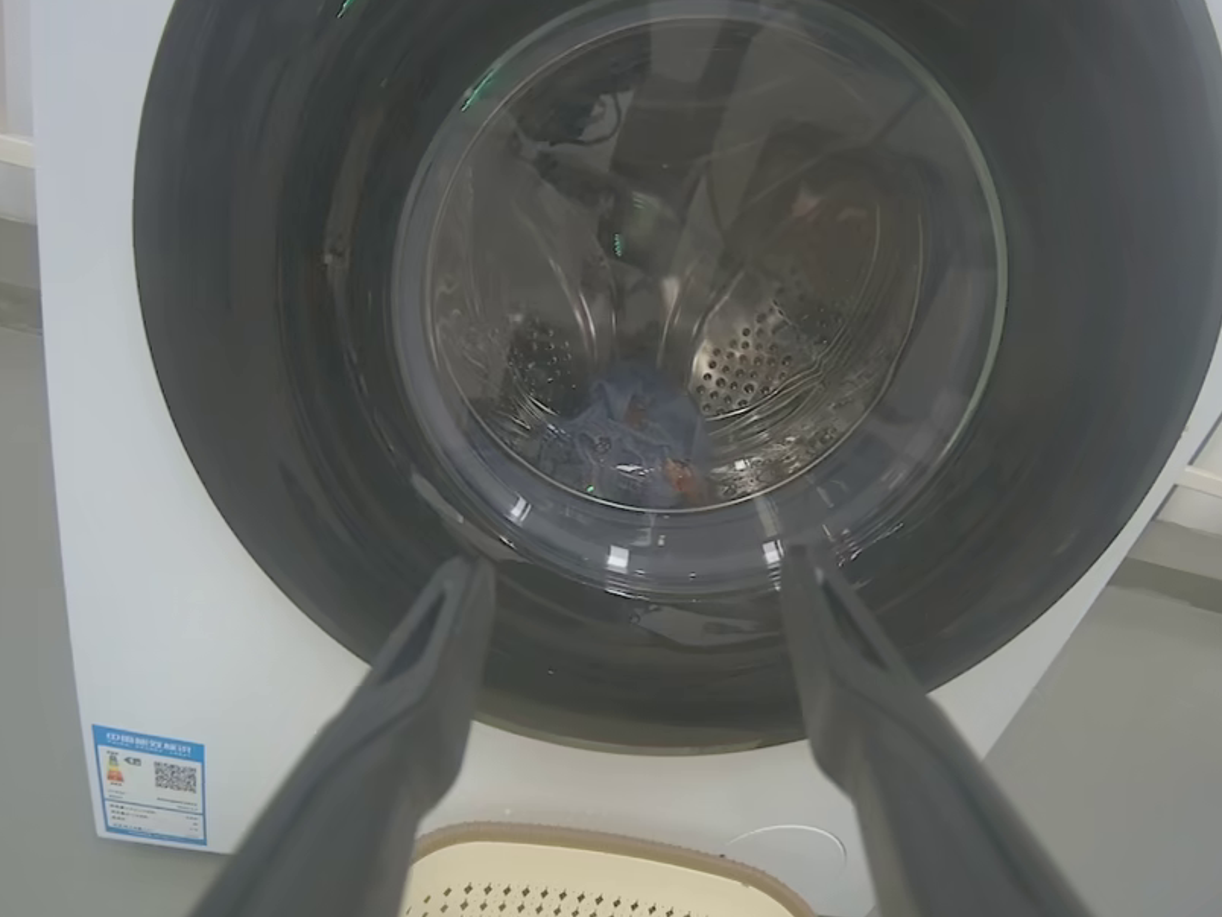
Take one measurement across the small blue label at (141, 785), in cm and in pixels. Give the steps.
Actual size ≈ 6.8 cm
Edges: (98, 780), (205, 794)
Size in pixels = √((205 − 98)² + (794 − 780)²) = 108 px
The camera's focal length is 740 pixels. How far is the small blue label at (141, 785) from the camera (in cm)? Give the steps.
Depth = focal length × actual size / size in pixels = 740 × 6.8 / 108 = 46.6 cm
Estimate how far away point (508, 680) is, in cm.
39.2
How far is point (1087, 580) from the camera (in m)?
0.44
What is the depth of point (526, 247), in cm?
35.8
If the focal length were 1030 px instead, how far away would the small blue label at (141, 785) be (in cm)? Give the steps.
Depth = focal length × actual size / size in pixels = 1030 × 6.8 / 108 = 64.9 cm
